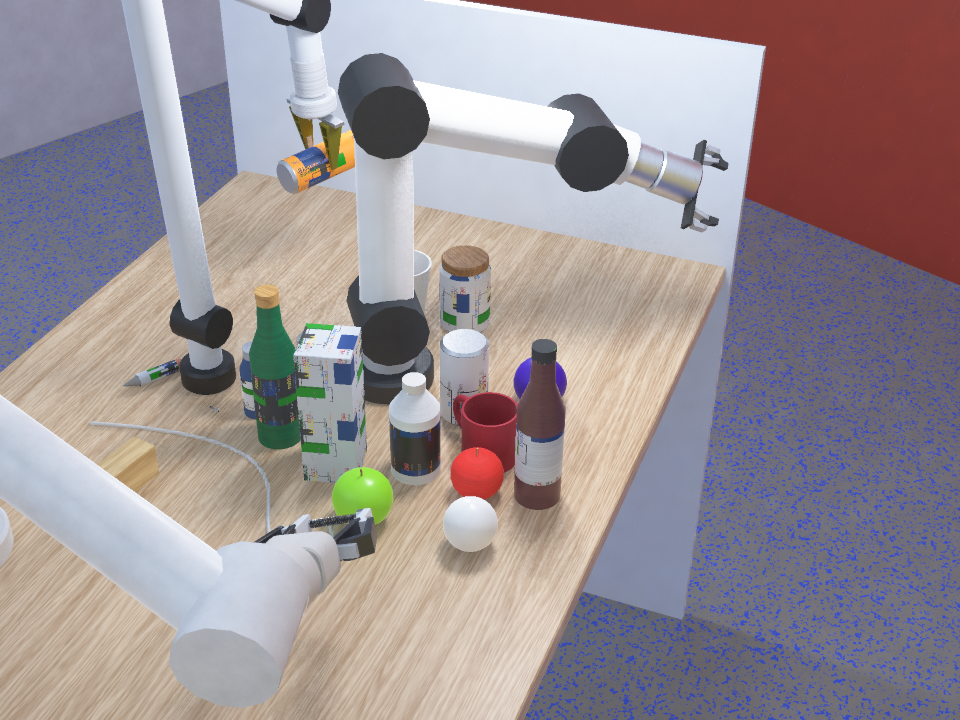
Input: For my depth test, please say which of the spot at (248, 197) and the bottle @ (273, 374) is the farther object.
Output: The spot at (248, 197).
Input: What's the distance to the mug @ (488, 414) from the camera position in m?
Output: 1.74 m.
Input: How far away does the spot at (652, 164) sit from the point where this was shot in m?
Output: 1.78 m.
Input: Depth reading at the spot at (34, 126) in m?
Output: 4.29 m.
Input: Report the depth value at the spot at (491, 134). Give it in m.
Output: 1.67 m.
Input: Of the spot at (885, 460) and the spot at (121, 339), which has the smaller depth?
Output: The spot at (121, 339).
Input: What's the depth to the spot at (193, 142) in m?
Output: 4.36 m.
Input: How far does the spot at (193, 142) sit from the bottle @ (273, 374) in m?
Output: 2.87 m.
